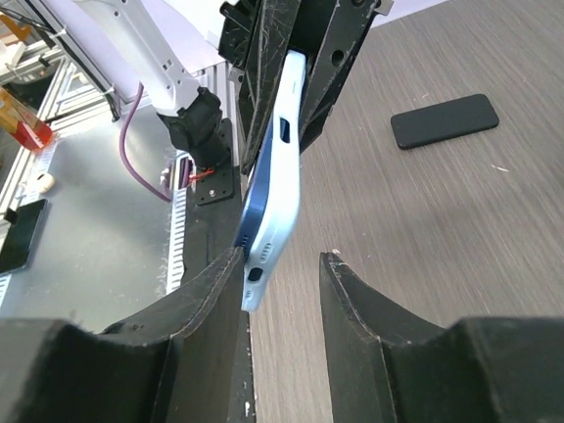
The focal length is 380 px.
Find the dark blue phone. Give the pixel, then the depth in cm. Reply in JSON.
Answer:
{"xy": [249, 211], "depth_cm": 14.4}

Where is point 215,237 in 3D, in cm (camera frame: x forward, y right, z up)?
(59.9, -10.3, -4.0)

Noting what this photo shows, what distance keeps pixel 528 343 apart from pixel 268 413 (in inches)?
18.01

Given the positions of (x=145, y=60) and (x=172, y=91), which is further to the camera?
(x=172, y=91)

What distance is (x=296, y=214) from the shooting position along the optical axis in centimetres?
14.3

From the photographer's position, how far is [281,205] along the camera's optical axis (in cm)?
14.1

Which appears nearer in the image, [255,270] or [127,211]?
[255,270]

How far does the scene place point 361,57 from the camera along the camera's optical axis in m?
0.734

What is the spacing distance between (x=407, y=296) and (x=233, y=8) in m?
0.360

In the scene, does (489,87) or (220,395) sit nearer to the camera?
(220,395)

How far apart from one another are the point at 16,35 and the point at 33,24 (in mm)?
719

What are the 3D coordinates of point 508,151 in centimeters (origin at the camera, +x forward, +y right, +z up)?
(51.8, 31.1, 8.3)

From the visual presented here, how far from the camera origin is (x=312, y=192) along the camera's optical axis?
0.589m

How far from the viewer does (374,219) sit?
0.527 metres

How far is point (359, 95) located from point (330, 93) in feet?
1.489

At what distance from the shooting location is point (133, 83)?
0.895m

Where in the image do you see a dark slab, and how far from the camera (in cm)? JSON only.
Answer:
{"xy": [446, 120], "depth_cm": 57.3}

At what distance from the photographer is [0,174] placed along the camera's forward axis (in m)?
2.498

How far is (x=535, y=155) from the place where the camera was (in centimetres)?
50.2
